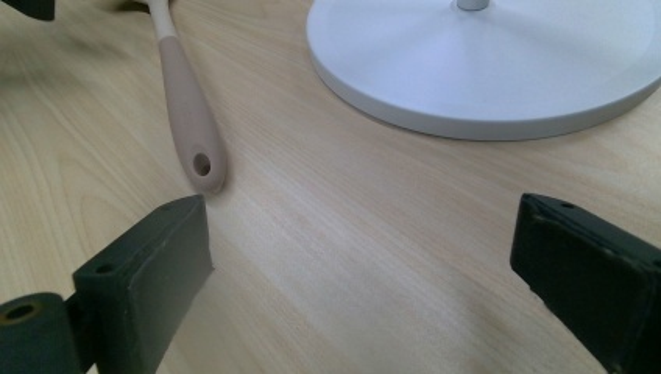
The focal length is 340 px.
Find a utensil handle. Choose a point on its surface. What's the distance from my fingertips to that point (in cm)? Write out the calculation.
Where the fingertips would meet: pixel (356, 212), depth: about 11.2 cm
Utensil handle: pixel (198, 144), depth: about 15.8 cm
Forward = object depth - fingertip depth = 15.8 - 11.2 = 4.6 cm
Right of the fingertips: about -7.0 cm
Down from the fingertips: about -2.9 cm
Total distance = sqrt(forward^2 + right^2 + down^2) = sqrt(4.6^2 + (-7.0)^2 + (-2.9)^2) = 8.9 cm
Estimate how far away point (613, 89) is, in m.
0.146
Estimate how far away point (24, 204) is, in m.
0.172
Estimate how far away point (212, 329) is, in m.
0.122
